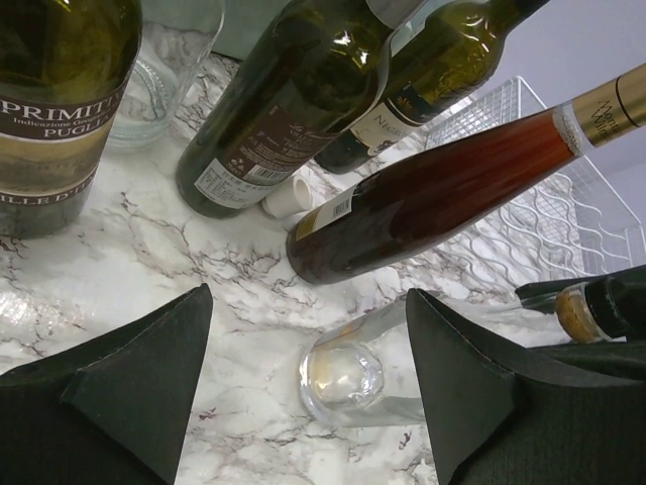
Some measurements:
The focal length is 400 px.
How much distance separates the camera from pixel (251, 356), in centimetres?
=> Pixel (251, 356) sits about 33.9 cm away.
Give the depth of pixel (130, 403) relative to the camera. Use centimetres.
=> Roughly 8.7 cm.
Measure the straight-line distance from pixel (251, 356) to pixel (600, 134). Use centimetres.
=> roughly 29.0 cm
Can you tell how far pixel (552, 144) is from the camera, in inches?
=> Approximately 8.6 in.
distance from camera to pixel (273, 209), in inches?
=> About 14.2 in.
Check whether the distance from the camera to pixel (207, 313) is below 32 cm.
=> Yes
